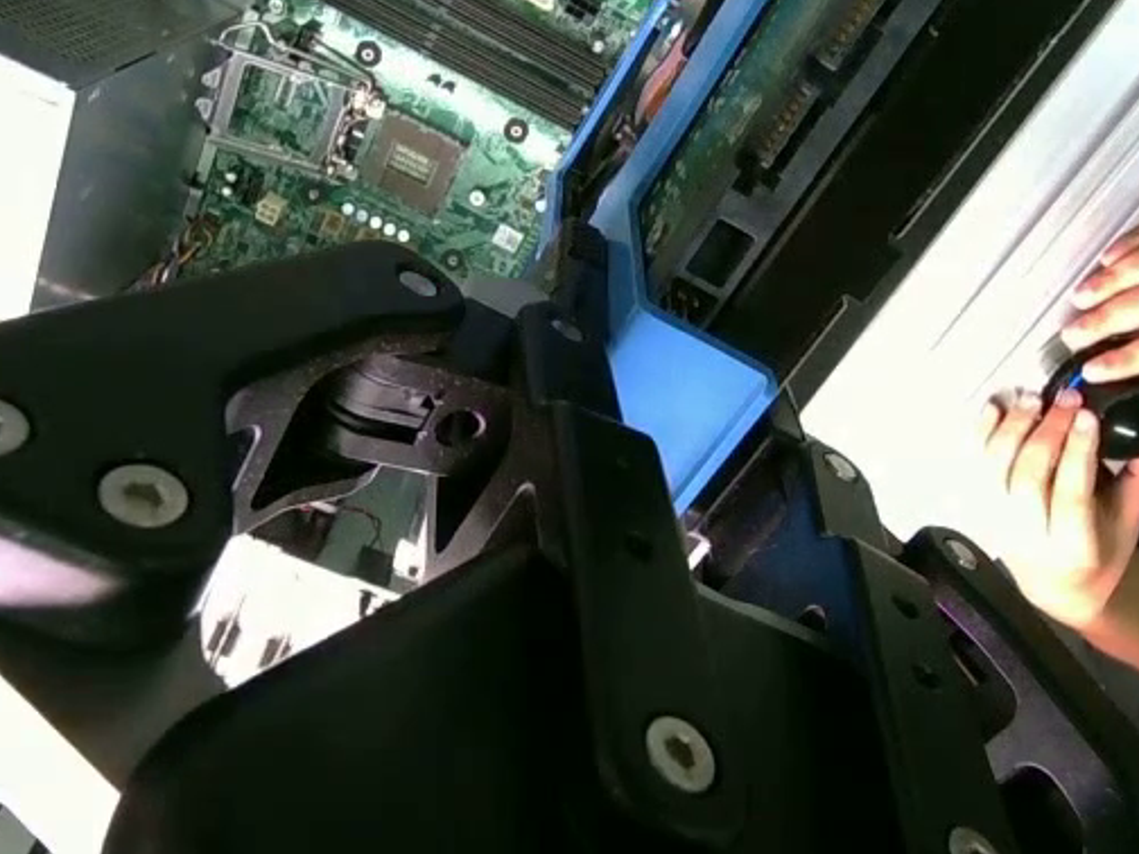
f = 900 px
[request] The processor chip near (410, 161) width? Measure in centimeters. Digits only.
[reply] 4.1
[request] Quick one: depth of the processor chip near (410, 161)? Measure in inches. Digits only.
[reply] 16.9
